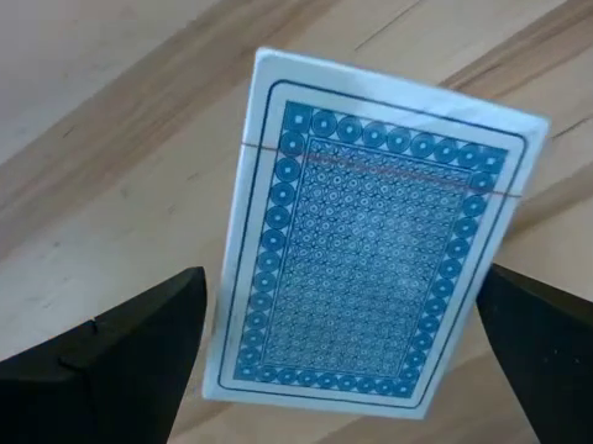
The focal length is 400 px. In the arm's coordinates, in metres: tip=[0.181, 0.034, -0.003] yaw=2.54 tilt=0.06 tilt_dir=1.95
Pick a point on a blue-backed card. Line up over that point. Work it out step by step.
Blue-backed card: at (371, 234)
Where the gripper would land: (352, 289)
Error right in the picture ≈ 0.002 m
Error up in the picture ≈ 0.020 m
Picture right, in the arm's axes = (cos(yaw), sin(yaw)) = (cos(2.54), sin(2.54)) = (-0.824, 0.566)
Picture up, in the arm's axes = (-sin(yaw), cos(yaw)) = (-0.566, -0.824)
Move = error right · picture right + error up · picture up = 0.002 · (-0.824, 0.566) + 0.020 · (-0.566, -0.824) = (-0.013, -0.015) m
Goal = tip + move = (0.181, 0.034) + (-0.013, -0.015) = (0.168, 0.019) m
Length of the move = √((-0.013)² + (-0.015)²) = 0.01985 m
Lined up before the move (within 0.02 m)? 0.01985 < 0.02, so yes
